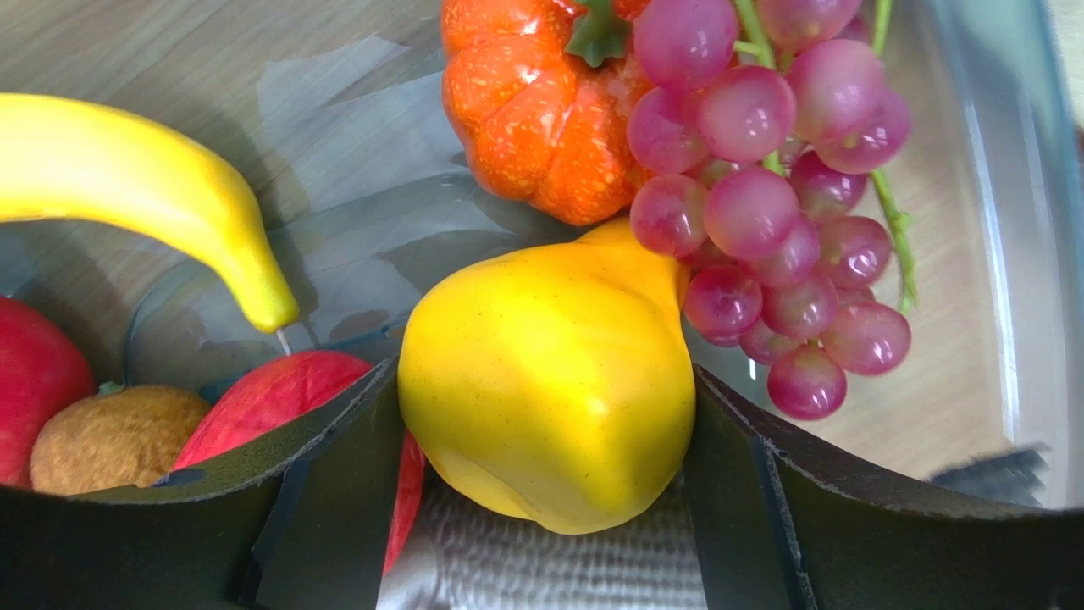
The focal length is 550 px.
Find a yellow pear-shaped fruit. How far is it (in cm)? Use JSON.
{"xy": [553, 382], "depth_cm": 10.5}
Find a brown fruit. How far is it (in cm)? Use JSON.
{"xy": [114, 438], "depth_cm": 15.7}
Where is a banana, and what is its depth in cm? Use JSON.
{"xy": [140, 179], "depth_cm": 15.8}
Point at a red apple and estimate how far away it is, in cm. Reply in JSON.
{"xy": [274, 395], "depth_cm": 14.1}
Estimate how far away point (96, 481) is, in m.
0.15
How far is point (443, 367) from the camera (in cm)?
11.4
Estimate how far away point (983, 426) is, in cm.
19.1
